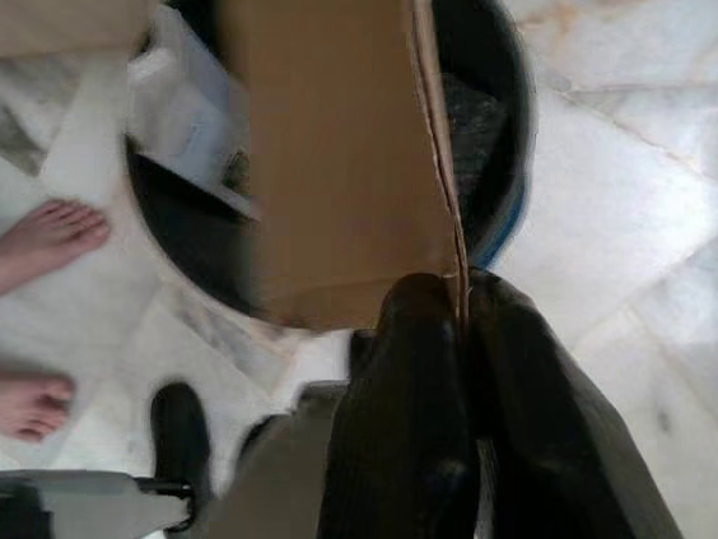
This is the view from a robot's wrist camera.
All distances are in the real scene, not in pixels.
Any idea how far point (88, 293) is from point (632, 222)? No need to be exact. Answer: Around 0.70 metres
Give the pixel coordinates of the bin. Answer: (494, 65)
